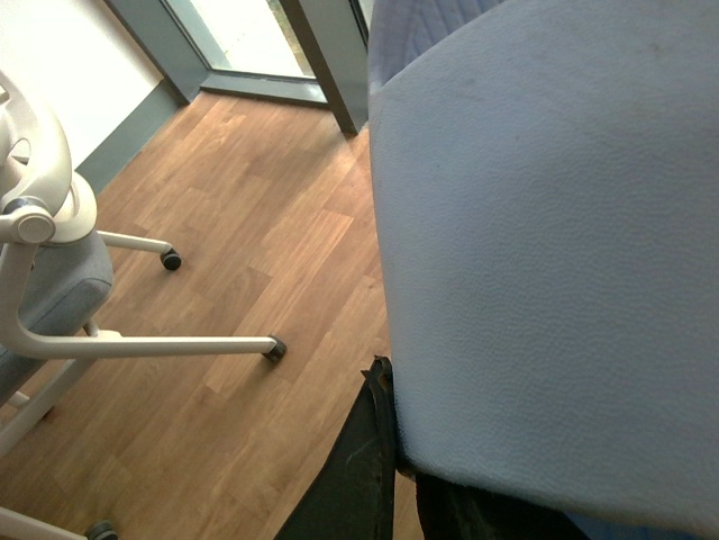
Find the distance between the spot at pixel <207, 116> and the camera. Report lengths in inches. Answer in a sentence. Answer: The estimated depth of the spot at pixel <207, 116> from the camera is 63 inches.
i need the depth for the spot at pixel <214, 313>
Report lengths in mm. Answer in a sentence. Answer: Along the camera's viewing axis, the spot at pixel <214, 313> is 1052 millimeters out.
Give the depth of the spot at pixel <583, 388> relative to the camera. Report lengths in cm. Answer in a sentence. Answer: Measured from the camera, the spot at pixel <583, 388> is 6 centimeters away.
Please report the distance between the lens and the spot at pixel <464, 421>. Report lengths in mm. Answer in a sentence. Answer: Along the camera's viewing axis, the spot at pixel <464, 421> is 67 millimeters out.
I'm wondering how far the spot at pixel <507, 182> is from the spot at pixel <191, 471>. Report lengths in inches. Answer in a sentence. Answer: In the real scene, the spot at pixel <191, 471> and the spot at pixel <507, 182> are separated by 37 inches, point to point.
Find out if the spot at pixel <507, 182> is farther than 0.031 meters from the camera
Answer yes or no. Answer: Yes.
